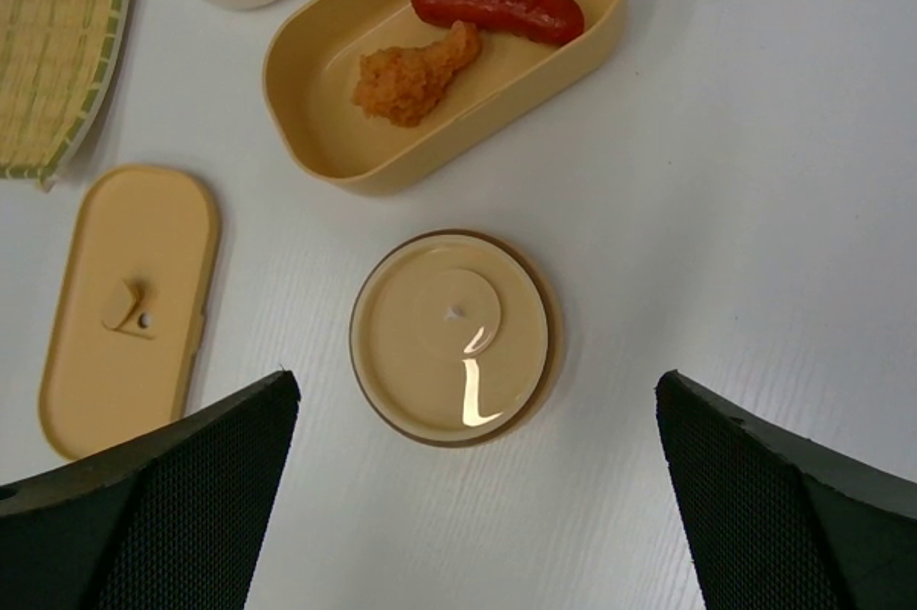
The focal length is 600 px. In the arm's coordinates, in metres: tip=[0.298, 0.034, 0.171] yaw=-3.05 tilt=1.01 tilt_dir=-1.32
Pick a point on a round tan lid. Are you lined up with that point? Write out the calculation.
Round tan lid: pixel (450, 336)
Where the gripper would land if lowered straight down: (551, 378)
Offset right in the picture: about -0.051 m
Offset up in the picture: about 0.022 m
Picture right, in the arm's axes = (cos(yaw), sin(yaw)) = (cos(-3.05), sin(-3.05)) = (-0.996, -0.091)
Picture up, in the arm's axes = (-sin(yaw), cos(yaw)) = (0.091, -0.996)
Move = offset right * picture right + offset up * picture up = -0.051 * (-0.996, -0.091) + 0.022 * (0.091, -0.996) = (0.053, -0.017) m
Target = tip + move = (0.298, 0.034) + (0.053, -0.017) = (0.351, 0.017) m
Distance to move = sqrt(0.053^2 + (-0.017)^2) = 0.056 m
Lined up (within 0.02 m)? 0.056 >= 0.02, so no
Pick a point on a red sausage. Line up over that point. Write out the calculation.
Red sausage: pixel (496, 3)
Where the gripper would land if lowered straight down: (551, 378)
Offset right in the picture: about -0.022 m
Offset up in the picture: about 0.184 m
Picture right, in the arm's axes = (cos(yaw), sin(yaw)) = (cos(-3.05), sin(-3.05)) = (-0.996, -0.091)
Picture up, in the arm's axes = (-sin(yaw), cos(yaw)) = (0.091, -0.996)
Move = offset right * picture right + offset up * picture up = -0.022 * (-0.996, -0.091) + 0.184 * (0.091, -0.996) = (0.039, -0.181) m
Target = tip + move = (0.298, 0.034) + (0.039, -0.181) = (0.337, -0.147) m
Distance to move = sqrt(0.039^2 + (-0.181)^2) = 0.185 m
Already lined up (within 0.02 m)? 0.185 >= 0.02, so no
